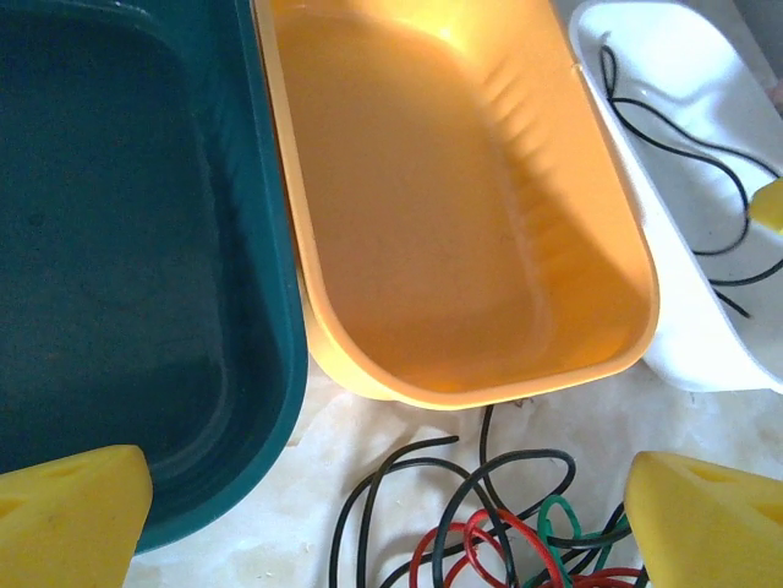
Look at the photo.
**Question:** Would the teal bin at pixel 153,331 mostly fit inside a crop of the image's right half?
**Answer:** No.

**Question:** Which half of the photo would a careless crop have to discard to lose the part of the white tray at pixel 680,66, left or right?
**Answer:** Right.

